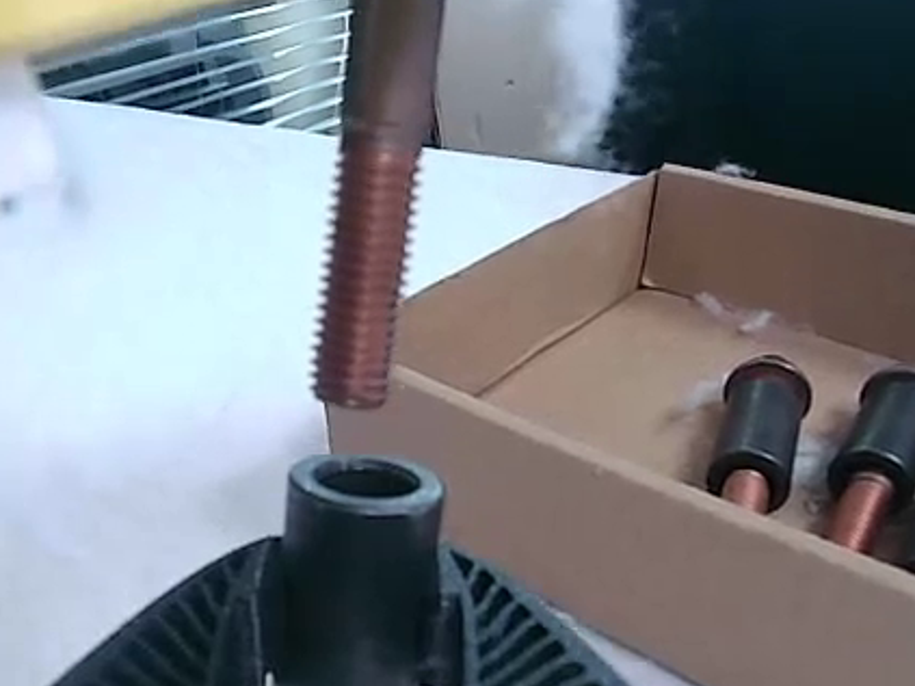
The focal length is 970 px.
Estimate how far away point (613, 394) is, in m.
0.268
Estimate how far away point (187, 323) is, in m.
0.322
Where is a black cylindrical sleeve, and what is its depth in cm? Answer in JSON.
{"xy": [360, 656], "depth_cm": 12.3}
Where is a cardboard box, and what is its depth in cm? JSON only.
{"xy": [652, 529], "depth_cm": 17.5}
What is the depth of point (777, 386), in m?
0.243
